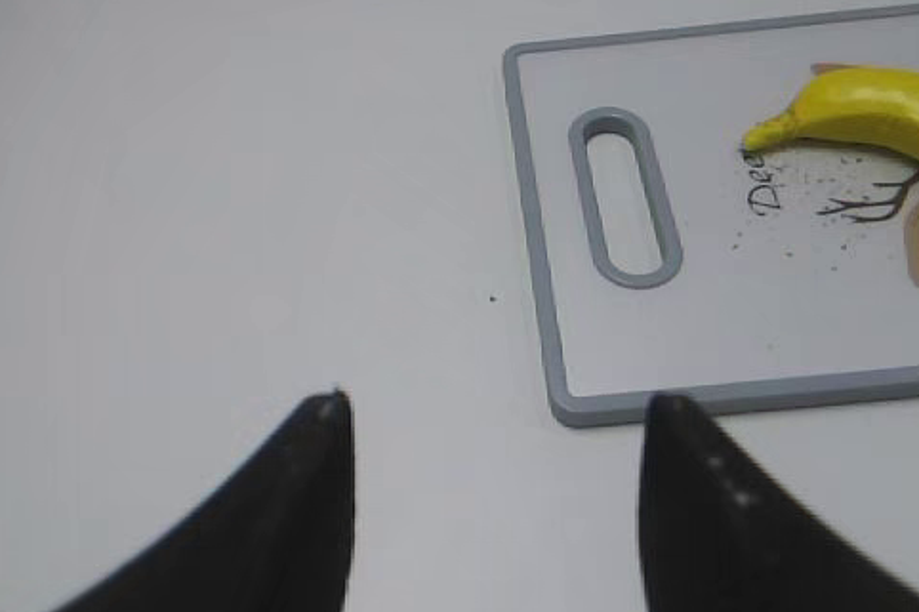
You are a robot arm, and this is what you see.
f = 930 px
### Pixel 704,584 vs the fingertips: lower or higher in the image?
lower

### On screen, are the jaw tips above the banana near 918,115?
no

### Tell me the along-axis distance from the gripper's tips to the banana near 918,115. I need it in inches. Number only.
12

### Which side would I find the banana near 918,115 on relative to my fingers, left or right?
right

